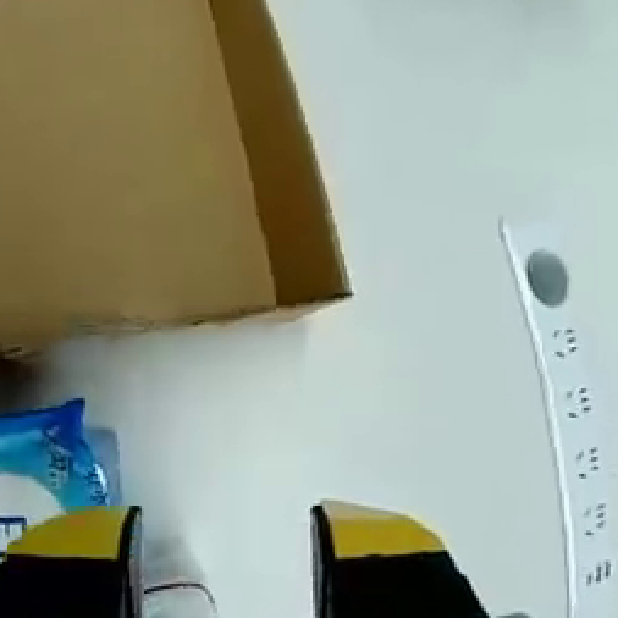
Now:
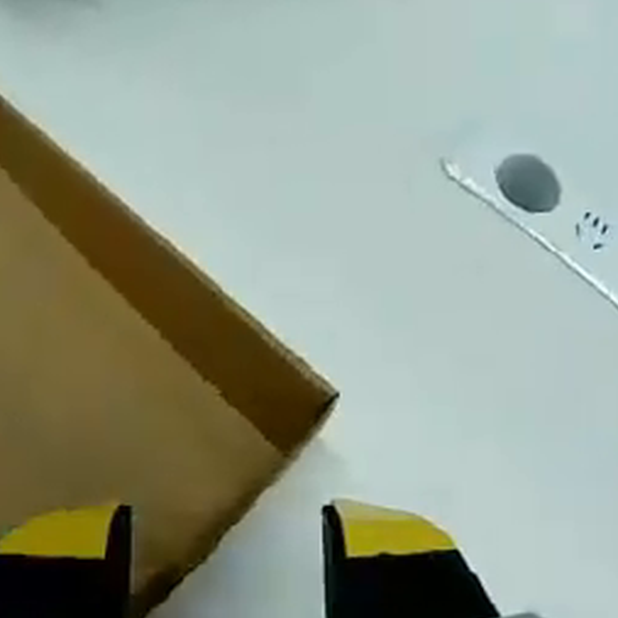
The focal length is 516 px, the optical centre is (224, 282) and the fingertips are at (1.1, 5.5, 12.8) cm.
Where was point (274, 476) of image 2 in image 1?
[264, 312]
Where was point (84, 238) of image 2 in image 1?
[241, 85]
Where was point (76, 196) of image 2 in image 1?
[257, 52]
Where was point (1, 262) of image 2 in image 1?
[174, 54]
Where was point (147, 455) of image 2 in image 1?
[189, 253]
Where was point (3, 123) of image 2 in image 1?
out of view
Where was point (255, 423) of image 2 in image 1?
[274, 276]
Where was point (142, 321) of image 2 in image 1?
[247, 172]
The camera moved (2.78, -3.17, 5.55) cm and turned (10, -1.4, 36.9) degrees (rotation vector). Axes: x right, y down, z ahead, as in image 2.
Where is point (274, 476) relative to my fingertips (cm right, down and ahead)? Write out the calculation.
Same point in image 1: (264, 312)
Lens distortion: too large to triangulate
Depth by eye ≈ 16.5 cm
Right of the camera ≈ 1.7 cm
Down from the camera ≈ 6.6 cm
From the fingertips = (right, down, depth) − fingertips = (1.7, 6.6, 16.5) − (1.1, 5.5, 12.8) = (0.6, 1.1, 3.7) cm
Between the fingers? no
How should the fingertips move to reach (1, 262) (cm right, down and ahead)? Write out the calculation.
Same point in image 1: (174, 54)
Lens distortion: significant, but it mostly cancels in the depth
Without the rotation = (174, 54) rotated by (-10, 1.4, -36.9) degrees = (95, 216)
Disparity in x = 95 − 1 = 94 px
Pixels from centre = 95 − 224 = -129 px
Depth = (focal length × move right − pixels from centre × move ahead) / disparity = (516 × 2.78 − (-129) × 5.55) / 94 = (1434.48 − (-715.95)) / 94 = 2150.43 / 94 = 22.9 cm
Right of the camera ≈ -10.6 cm
Down from the camera ≈ -0.9 cm
From the fingertips = (right, down, depth) − fingertips = (-10.6, -0.9, 22.9) − (1.1, 5.5, 12.8) = (-11.7, -6.4, 10.1) cm
Between the fingers? no
